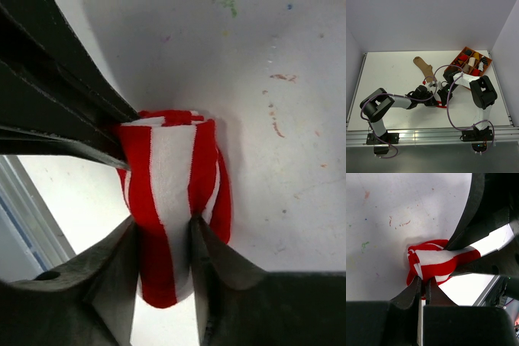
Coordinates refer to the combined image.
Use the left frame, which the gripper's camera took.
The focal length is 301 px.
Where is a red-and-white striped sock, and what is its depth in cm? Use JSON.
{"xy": [169, 172], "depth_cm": 11.5}
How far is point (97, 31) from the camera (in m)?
0.141
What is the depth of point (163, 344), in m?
0.254
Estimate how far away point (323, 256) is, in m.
0.127
